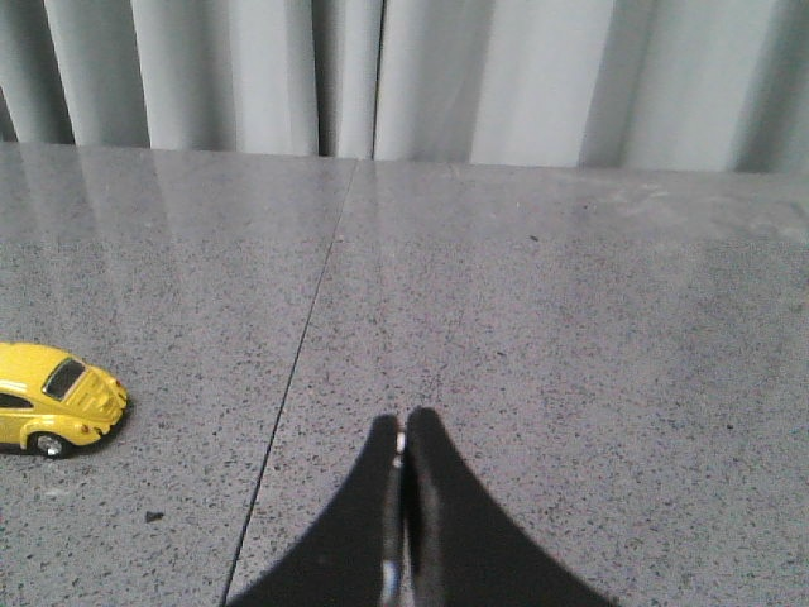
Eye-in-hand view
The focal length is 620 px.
Query: The yellow beetle, left or right of the fingertips, and how much (meters)? Positive means left.
Result: +0.164
Query: how far do I still have to push forward to be even with the yellow beetle
(Unit: meters)
Result: 0.156
